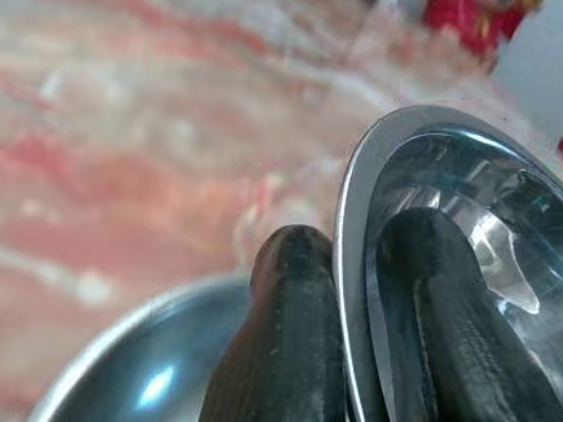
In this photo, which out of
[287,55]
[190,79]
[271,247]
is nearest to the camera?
[271,247]

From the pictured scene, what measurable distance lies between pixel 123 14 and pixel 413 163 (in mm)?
347

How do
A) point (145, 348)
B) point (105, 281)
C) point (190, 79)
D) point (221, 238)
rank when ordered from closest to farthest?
point (145, 348) < point (105, 281) < point (221, 238) < point (190, 79)

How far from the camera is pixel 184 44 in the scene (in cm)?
41.5

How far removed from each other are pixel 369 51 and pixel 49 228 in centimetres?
47.7

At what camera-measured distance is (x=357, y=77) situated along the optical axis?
0.521 meters

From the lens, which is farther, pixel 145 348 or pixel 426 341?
pixel 145 348

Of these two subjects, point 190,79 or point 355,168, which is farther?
point 190,79

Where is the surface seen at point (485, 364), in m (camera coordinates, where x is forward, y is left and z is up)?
(0.060, -0.024, -0.018)

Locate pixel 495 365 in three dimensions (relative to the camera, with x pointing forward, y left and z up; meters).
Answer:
(0.060, -0.025, -0.018)

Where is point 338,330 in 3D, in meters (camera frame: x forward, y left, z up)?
(0.069, -0.008, -0.016)

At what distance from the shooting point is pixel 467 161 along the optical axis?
0.491ft

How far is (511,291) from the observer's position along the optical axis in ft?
0.550

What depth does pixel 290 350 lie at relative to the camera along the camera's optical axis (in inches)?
2.45

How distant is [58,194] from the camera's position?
23.9cm

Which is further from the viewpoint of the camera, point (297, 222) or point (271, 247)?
point (297, 222)

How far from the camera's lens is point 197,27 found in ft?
1.484

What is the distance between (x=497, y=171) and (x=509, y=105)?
0.616m

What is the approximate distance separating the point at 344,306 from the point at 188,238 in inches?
7.11

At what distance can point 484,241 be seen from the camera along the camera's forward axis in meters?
0.166

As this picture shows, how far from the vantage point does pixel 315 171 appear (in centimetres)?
34.3

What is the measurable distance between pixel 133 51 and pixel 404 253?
332 mm

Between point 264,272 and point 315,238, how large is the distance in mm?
12
